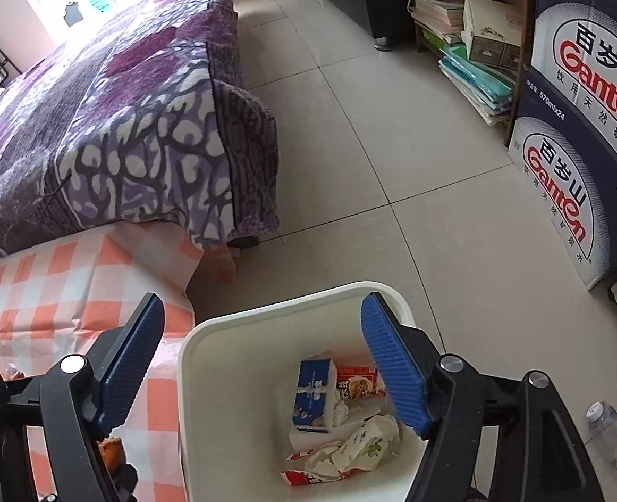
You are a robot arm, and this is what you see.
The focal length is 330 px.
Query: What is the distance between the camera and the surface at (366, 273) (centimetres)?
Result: 59 centimetres
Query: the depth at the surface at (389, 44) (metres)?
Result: 0.90 metres
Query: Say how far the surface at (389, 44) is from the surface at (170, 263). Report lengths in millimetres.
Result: 949 millimetres
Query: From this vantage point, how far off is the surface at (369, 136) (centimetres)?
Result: 75 centimetres
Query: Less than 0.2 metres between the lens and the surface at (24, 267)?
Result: no
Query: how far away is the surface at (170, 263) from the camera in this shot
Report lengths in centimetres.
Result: 49 centimetres
